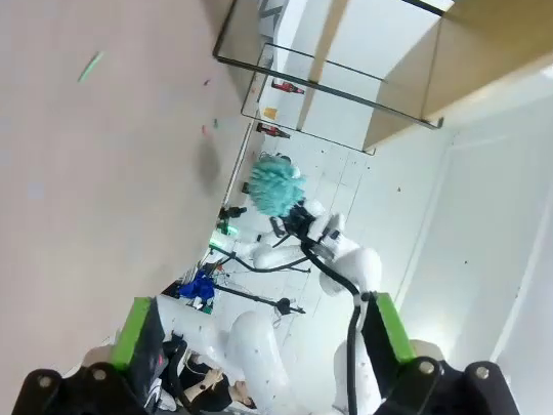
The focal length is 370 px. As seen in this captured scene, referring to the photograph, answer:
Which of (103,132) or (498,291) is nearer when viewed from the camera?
(103,132)

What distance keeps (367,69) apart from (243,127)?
186.5 cm

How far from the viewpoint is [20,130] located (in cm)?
18.0

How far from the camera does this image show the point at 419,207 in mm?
3006

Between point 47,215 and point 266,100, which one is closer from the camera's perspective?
point 47,215

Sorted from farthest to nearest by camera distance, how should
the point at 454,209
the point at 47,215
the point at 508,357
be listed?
the point at 454,209 > the point at 508,357 > the point at 47,215

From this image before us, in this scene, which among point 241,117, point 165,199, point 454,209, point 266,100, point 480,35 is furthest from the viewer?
point 454,209

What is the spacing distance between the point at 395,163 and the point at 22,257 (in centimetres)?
302.6

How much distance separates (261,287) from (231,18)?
245.0 cm

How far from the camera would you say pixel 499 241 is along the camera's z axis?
6.657 ft

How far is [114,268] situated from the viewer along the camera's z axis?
406mm

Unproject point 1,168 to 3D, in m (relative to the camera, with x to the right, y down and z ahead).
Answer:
(-0.158, -0.022, 0.172)

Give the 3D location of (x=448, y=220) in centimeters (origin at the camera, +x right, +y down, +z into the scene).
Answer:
(135.4, 10.6, 272.5)

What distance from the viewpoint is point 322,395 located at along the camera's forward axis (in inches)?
113.27

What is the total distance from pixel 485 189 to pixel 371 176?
0.96 metres

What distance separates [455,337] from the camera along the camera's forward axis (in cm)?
213.7

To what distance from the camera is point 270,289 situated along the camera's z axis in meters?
2.81

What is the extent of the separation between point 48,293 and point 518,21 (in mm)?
512

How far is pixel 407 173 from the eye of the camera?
2.98 meters

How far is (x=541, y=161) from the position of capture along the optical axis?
5.991ft

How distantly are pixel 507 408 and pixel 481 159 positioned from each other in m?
2.86

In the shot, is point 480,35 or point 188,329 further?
point 188,329

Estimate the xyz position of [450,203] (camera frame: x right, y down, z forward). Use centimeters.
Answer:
(139.4, -3.1, 276.7)
